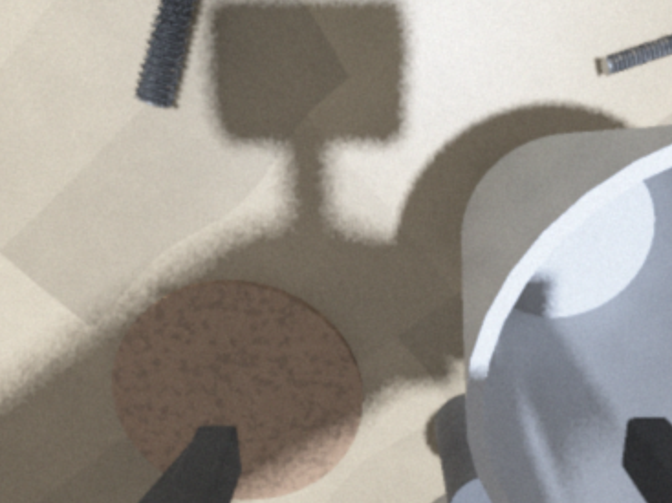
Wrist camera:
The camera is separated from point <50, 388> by 8.4 inches.
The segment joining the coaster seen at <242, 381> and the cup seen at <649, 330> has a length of 5.4 inches.
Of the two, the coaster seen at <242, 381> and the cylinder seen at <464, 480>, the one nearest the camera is the cylinder.
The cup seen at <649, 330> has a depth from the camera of 6.4 inches.
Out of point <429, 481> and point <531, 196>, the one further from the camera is point <429, 481>.
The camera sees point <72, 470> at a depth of 8.8 inches.
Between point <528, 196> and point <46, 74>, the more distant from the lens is point <46, 74>.
